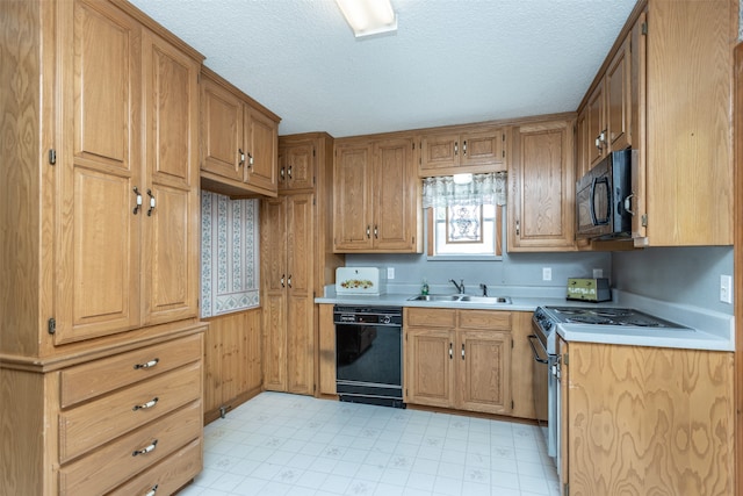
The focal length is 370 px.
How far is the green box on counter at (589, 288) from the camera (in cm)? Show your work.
Edges: (566, 290), (611, 290)
True size ~ 34.5 cm
Apparent size = 611 - 566 = 45 px
Distance = focal length * true size / apparent size = 370 * 34.5 / 45 = 283.7 cm
